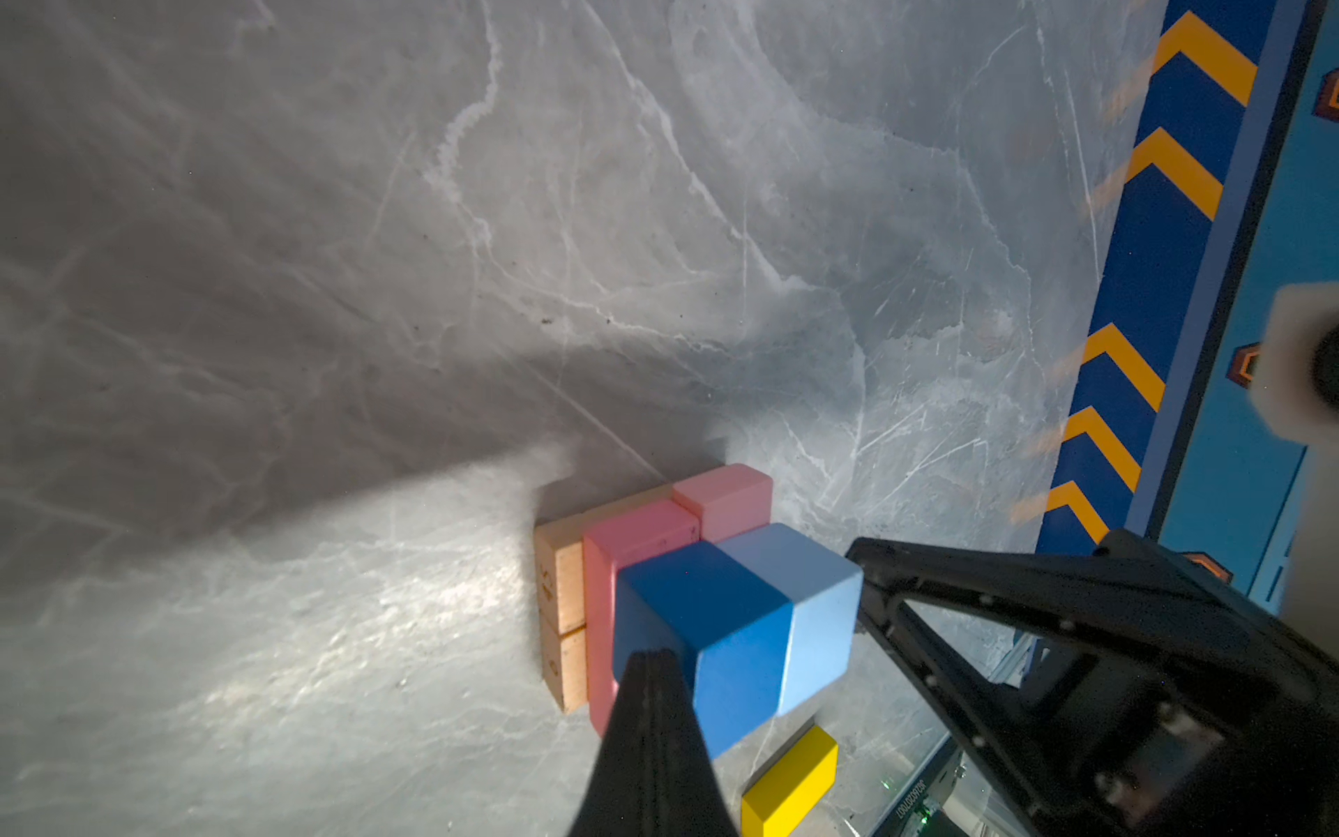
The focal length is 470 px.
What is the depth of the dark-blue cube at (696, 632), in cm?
10.8
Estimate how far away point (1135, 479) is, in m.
0.488
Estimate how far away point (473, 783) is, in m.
0.139
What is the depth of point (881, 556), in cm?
12.9
